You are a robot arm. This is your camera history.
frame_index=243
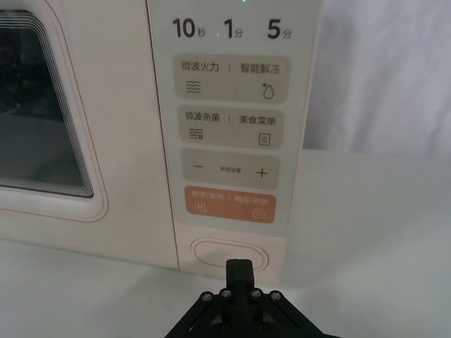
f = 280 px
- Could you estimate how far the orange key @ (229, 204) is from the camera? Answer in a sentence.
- The depth of the orange key @ (229, 204) is 7.1 in.
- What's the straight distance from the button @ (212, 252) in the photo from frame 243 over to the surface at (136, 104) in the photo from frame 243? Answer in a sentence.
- From the button @ (212, 252) in the photo from frame 243 to the surface at (136, 104) in the photo from frame 243 it is 4.6 in.
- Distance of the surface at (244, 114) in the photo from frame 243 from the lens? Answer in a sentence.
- The camera sees the surface at (244, 114) in the photo from frame 243 at a depth of 5.8 in.
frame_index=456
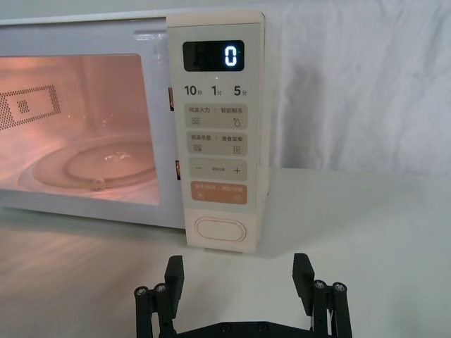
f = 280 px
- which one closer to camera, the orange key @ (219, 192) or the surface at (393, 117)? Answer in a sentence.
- Of the orange key @ (219, 192) and the surface at (393, 117), nearest the camera position is the orange key @ (219, 192).
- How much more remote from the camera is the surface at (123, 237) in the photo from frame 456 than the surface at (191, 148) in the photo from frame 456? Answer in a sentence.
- Relative to the camera, the surface at (123, 237) in the photo from frame 456 is deeper than the surface at (191, 148) in the photo from frame 456 by 3.5 in.
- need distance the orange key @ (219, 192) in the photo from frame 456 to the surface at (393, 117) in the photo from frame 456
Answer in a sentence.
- Between the orange key @ (219, 192) in the photo from frame 456 and the surface at (393, 117) in the photo from frame 456, the distance is 18.2 in.
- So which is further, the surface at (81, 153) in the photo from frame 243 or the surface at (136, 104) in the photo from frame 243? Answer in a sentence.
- Of the surface at (81, 153) in the photo from frame 243 and the surface at (136, 104) in the photo from frame 243, the one farther from the camera is the surface at (81, 153) in the photo from frame 243.
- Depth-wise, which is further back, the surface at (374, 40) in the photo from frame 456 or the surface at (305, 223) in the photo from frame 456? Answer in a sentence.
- Looking at the surface at (374, 40) in the photo from frame 456 and the surface at (305, 223) in the photo from frame 456, the one further back is the surface at (374, 40) in the photo from frame 456.
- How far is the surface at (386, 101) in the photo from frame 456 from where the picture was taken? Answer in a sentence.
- The distance from the camera to the surface at (386, 101) in the photo from frame 456 is 21.7 in.
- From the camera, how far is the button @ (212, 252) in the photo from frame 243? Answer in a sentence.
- The button @ (212, 252) in the photo from frame 243 is at a depth of 8.1 in.
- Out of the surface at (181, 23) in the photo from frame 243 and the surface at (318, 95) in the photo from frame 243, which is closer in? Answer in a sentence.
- Of the surface at (181, 23) in the photo from frame 243 and the surface at (318, 95) in the photo from frame 243, the camera is closer to the surface at (181, 23) in the photo from frame 243.
